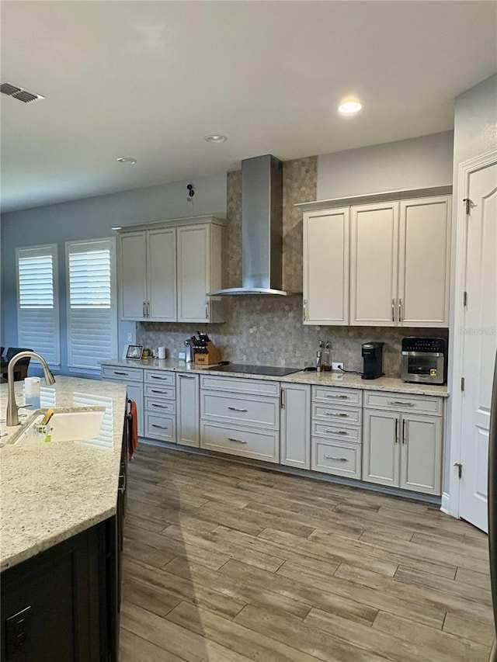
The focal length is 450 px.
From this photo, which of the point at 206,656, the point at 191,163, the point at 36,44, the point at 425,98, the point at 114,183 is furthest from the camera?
the point at 114,183

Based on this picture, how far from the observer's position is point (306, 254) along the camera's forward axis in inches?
161

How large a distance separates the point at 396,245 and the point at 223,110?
1722 mm

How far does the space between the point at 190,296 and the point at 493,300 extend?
9.80ft

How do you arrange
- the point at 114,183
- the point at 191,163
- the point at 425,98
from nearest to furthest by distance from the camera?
the point at 425,98 < the point at 191,163 < the point at 114,183

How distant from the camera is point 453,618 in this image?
2.17m

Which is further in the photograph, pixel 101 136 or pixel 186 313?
pixel 186 313

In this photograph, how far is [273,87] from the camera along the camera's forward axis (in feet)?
9.76

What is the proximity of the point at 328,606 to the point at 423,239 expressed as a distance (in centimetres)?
267

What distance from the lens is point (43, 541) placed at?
121 cm

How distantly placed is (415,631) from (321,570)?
0.60 meters

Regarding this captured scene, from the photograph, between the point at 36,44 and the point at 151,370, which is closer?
the point at 36,44

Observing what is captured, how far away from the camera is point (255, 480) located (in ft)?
12.9

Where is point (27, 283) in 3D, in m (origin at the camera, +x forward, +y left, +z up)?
(6.98, 3.44, 0.74)

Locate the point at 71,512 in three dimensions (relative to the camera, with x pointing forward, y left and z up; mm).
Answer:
(1374, 544, -557)

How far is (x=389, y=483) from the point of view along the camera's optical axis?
11.6 ft

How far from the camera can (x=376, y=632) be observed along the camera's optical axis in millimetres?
2082

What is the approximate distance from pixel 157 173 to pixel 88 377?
297cm

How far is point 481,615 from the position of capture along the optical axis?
86.2 inches

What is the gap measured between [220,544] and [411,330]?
2.40 m

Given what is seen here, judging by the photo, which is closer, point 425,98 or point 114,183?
point 425,98

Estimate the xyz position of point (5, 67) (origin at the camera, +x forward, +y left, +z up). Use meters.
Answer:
(2.74, 1.49, 1.61)

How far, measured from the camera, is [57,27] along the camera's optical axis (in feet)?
7.71
